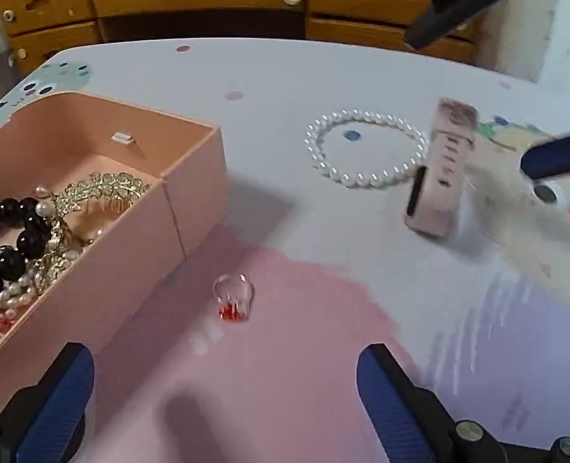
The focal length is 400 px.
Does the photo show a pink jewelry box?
Yep
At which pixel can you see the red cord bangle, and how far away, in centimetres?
This image doesn't seem to have a red cord bangle in it.
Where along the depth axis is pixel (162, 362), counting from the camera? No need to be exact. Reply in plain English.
Maybe 14 centimeters.
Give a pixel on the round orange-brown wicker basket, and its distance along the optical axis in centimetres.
No round orange-brown wicker basket in view, so I can't say.
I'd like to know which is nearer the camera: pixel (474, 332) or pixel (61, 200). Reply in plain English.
Pixel (474, 332) is in front.
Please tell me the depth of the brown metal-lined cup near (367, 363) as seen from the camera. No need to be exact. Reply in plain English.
I don't see any brown metal-lined cup in this image.
